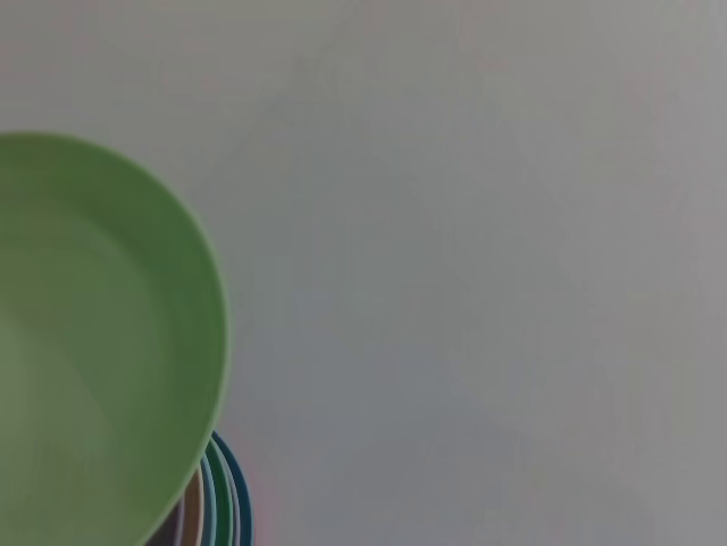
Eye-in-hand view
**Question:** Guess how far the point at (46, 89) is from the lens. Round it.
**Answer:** 65 centimeters

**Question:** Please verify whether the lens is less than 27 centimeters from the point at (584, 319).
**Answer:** No

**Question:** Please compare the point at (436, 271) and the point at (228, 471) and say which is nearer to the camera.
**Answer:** The point at (228, 471)

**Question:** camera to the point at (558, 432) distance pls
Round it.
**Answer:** 54 centimeters

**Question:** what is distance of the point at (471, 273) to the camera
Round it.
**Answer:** 59 centimeters

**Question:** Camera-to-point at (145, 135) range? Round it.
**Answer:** 64 centimeters

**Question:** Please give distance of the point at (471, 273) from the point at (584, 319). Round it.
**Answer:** 10 centimeters

